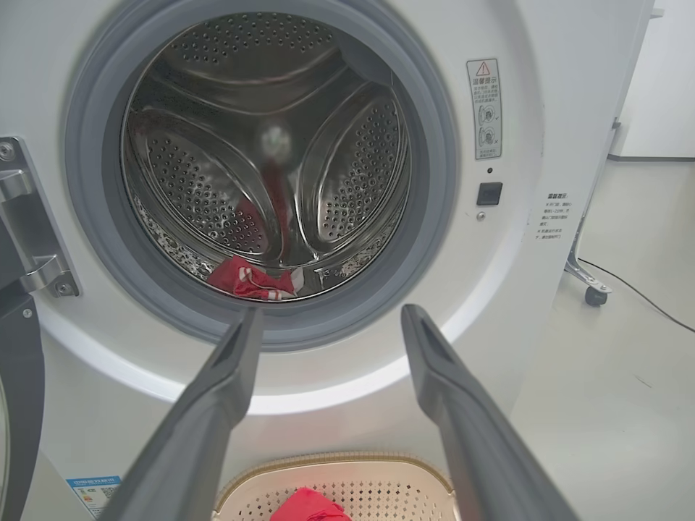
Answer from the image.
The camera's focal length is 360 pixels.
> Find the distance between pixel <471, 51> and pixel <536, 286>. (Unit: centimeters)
~23.1 cm
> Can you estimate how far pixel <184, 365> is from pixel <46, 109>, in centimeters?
~25.5 cm
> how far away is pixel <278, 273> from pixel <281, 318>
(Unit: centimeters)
~5.1 cm
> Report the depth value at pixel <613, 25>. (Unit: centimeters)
~27.6 cm
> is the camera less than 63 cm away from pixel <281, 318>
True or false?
true
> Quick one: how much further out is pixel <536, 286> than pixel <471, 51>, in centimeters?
~9.3 cm
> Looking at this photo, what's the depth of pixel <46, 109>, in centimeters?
~24.4 cm
